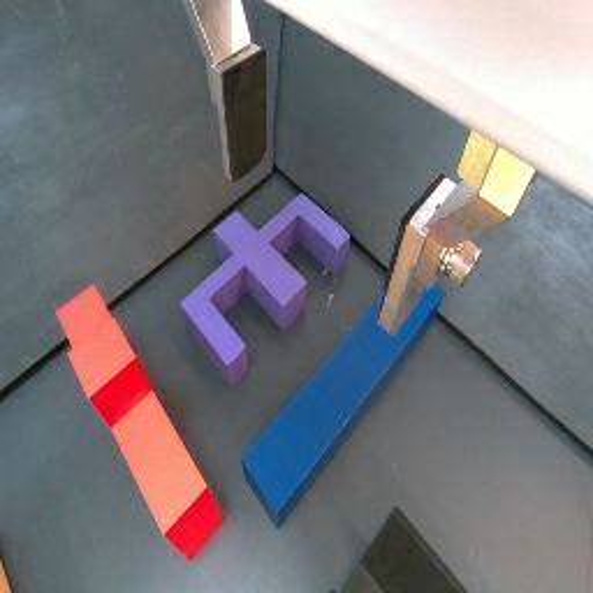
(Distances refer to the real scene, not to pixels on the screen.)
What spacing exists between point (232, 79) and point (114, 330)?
0.479ft

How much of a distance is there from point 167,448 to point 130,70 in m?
0.274

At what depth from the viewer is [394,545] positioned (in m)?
0.232

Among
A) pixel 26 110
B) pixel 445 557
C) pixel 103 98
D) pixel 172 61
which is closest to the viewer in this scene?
pixel 445 557

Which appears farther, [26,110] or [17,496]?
[26,110]

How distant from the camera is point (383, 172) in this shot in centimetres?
36.5

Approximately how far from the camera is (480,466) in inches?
11.09

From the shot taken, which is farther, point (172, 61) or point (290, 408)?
point (172, 61)

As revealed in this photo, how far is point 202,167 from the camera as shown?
38.7 cm

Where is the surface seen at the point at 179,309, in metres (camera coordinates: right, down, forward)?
(-0.106, 0.007, 0.351)

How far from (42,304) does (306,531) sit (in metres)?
0.265

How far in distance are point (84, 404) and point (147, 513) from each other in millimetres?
95

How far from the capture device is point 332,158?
0.397 metres

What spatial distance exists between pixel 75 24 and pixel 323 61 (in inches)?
9.48

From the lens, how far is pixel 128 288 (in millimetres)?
354

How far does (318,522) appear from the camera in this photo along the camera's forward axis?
0.263 meters

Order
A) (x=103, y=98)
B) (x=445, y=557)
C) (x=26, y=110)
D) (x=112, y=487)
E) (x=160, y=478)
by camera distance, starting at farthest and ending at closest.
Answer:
1. (x=103, y=98)
2. (x=26, y=110)
3. (x=112, y=487)
4. (x=445, y=557)
5. (x=160, y=478)

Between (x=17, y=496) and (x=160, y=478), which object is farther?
(x=17, y=496)

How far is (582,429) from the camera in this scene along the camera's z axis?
0.282 meters

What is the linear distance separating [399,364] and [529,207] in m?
0.147

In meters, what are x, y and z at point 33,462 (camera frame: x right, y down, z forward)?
(-0.201, 0.096, 0.283)

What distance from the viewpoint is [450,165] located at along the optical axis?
1.095 ft

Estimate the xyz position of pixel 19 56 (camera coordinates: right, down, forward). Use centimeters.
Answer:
(-22.4, -15.1, 29.9)
